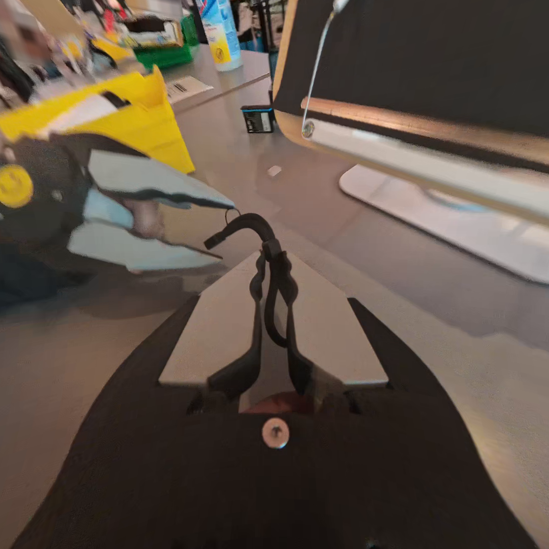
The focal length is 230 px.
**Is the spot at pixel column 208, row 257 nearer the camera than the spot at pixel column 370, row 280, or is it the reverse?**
The spot at pixel column 208, row 257

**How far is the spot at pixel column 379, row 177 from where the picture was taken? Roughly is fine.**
0.28 m

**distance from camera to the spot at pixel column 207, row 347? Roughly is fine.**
0.07 m

